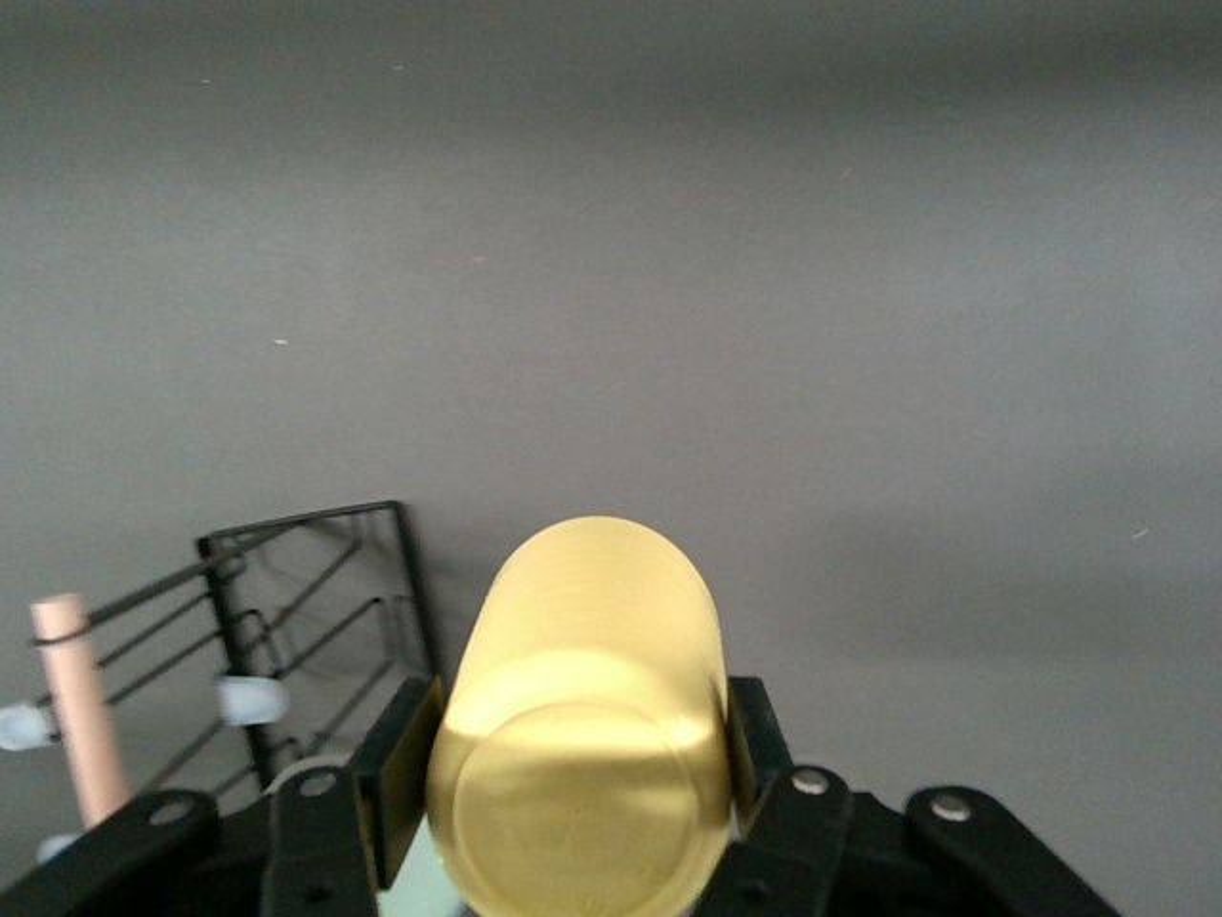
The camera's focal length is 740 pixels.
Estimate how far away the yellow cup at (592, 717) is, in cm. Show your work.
Physical span ~ 5.1 cm
Endpoints: (443, 717), (724, 717)
Span in the image = 724 - 443 = 281 px
Depth = focal length * physical span / span in the image = 740 * 5.1 / 281 = 13.4 cm
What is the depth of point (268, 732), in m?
0.48
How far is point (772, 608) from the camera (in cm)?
43.0
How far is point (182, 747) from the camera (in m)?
0.49
